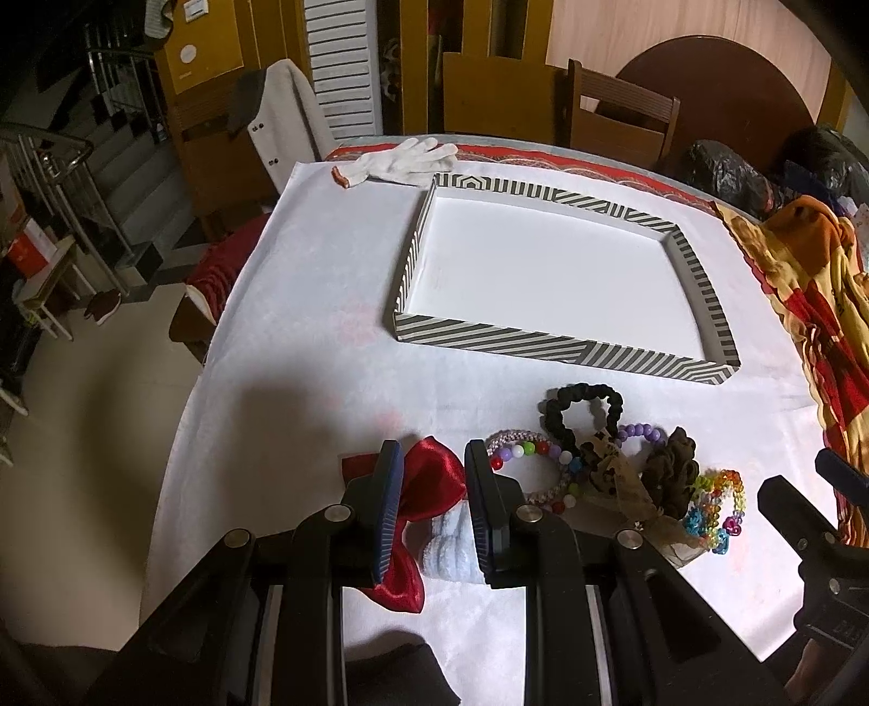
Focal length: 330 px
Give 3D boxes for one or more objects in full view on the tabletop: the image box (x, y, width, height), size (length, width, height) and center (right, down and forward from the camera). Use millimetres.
striped box lid: [393, 173, 348, 211], [353, 197, 30], [154, -70, 294] mm

